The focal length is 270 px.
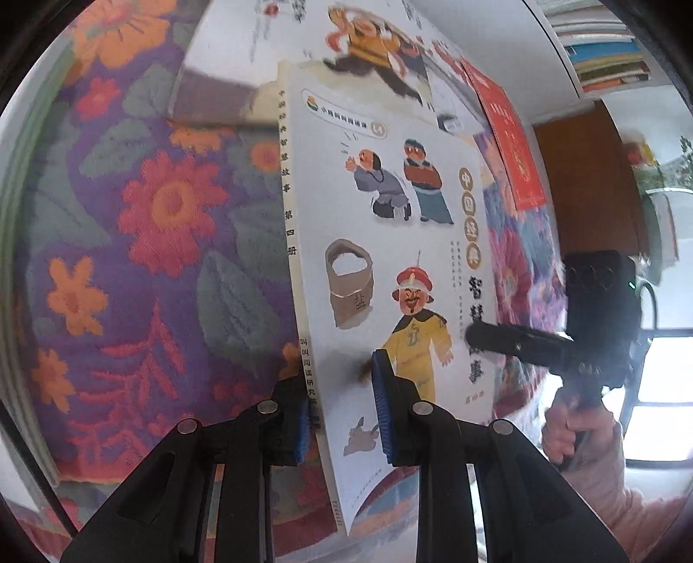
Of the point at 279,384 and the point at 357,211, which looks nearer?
the point at 279,384

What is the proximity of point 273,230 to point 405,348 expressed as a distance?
0.090 metres

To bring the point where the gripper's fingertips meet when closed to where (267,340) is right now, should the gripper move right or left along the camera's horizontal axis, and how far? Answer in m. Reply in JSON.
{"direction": "left", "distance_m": 0.031}

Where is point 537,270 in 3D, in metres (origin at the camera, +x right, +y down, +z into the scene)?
(0.256, -0.024, 0.280)

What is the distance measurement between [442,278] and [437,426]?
0.348ft

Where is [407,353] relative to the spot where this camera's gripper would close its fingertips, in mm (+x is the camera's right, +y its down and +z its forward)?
(36, 1, 9)

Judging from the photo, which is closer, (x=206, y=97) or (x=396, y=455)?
(x=396, y=455)

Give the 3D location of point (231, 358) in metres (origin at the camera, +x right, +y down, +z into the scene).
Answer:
(-0.045, 0.028, 0.098)

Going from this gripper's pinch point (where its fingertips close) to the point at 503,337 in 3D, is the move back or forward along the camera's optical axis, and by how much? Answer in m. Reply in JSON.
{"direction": "forward", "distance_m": 0.026}

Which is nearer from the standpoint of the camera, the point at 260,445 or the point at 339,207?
the point at 260,445

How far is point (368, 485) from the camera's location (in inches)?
4.81

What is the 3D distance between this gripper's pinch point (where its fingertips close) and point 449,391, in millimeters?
88

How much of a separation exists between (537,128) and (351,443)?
0.776 meters

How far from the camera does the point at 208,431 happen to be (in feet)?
0.218

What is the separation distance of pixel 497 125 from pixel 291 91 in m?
0.305

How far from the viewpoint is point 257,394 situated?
10.3 centimetres

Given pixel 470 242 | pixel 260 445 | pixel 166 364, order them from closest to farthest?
pixel 260 445
pixel 166 364
pixel 470 242

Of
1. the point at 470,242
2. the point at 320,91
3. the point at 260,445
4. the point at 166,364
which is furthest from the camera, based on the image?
the point at 470,242

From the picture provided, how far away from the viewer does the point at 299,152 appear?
0.342ft

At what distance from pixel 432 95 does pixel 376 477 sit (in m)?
0.278

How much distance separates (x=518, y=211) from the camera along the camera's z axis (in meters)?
0.263

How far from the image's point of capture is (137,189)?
76mm

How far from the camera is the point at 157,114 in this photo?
0.076m

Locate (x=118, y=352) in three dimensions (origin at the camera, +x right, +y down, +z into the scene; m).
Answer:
(-0.084, 0.024, 0.072)

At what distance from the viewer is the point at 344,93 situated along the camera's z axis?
11.7 cm

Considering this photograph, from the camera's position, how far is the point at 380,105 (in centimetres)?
13.0

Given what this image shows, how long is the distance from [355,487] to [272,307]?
10.7 centimetres
